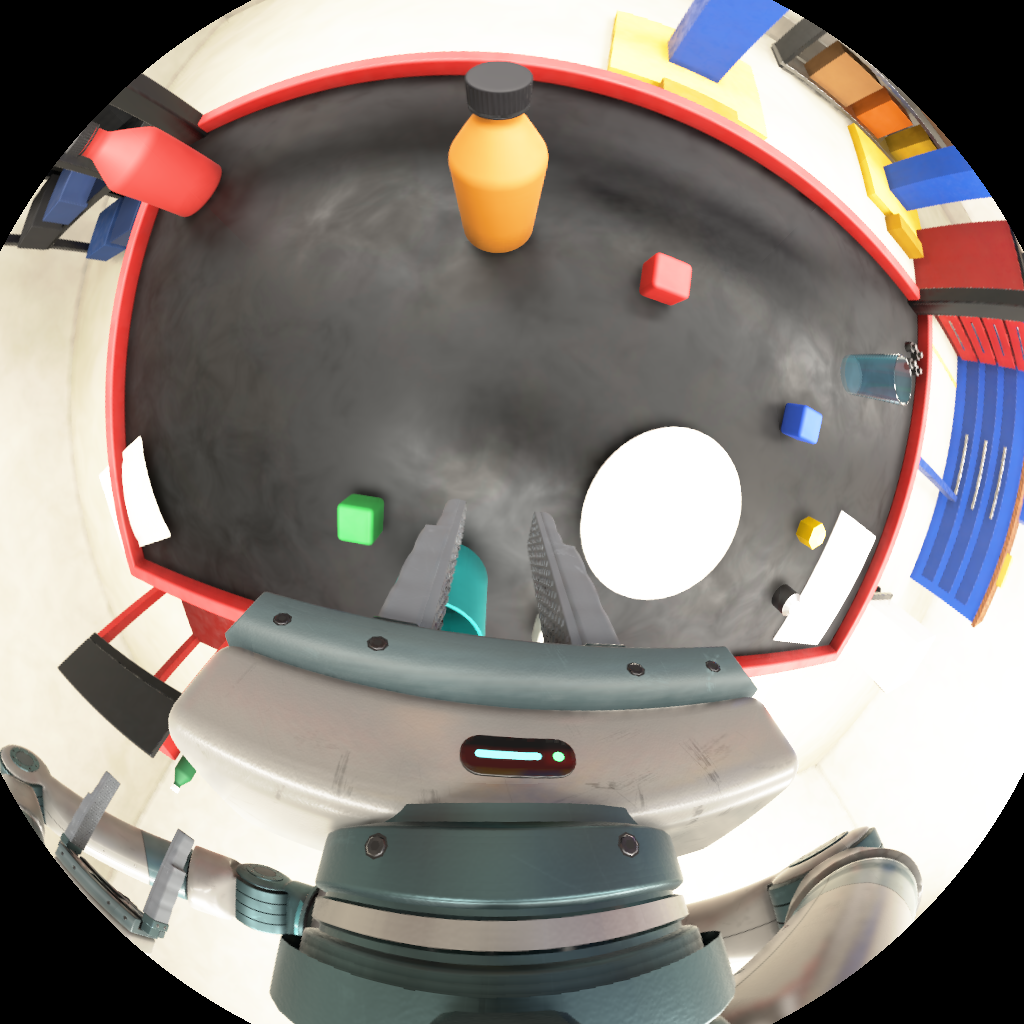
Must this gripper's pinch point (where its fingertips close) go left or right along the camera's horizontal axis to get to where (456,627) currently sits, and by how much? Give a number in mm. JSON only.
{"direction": "left", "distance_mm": 46}

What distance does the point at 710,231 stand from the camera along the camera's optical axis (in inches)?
8.88

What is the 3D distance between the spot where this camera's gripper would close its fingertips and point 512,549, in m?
0.126

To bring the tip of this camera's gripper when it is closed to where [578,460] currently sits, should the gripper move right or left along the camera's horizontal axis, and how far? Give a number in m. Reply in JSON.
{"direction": "right", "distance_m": 0.068}

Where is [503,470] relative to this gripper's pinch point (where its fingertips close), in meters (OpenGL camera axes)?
(0.001, 0.044, -0.097)

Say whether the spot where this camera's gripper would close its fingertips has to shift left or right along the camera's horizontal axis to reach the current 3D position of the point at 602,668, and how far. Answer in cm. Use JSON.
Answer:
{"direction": "right", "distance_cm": 2.9}

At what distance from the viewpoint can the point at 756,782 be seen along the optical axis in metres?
0.040

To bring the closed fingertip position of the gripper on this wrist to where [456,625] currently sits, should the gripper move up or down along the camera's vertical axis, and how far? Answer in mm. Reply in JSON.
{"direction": "down", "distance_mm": 105}

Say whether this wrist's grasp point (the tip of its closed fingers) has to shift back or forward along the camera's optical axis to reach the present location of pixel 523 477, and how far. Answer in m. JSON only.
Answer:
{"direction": "forward", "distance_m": 0.100}

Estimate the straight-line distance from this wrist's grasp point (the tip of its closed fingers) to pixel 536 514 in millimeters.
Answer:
25

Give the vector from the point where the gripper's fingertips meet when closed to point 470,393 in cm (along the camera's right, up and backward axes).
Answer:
(-2.7, 10.8, -7.3)

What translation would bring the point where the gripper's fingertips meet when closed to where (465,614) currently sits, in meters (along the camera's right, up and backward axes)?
(-0.024, -0.065, -0.029)

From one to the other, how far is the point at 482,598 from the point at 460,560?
0.129 feet

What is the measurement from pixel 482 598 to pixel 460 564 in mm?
35

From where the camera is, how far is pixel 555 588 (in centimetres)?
12.6

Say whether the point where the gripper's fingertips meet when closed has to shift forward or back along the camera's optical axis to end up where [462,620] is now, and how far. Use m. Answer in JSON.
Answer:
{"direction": "forward", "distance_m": 0.124}

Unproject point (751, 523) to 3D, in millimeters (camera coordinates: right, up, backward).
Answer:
(276, -13, -333)

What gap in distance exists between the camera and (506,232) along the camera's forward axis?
7.75 inches

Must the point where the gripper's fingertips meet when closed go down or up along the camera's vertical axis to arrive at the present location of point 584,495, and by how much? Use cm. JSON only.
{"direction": "up", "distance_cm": 2.3}

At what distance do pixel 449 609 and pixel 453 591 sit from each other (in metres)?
0.109
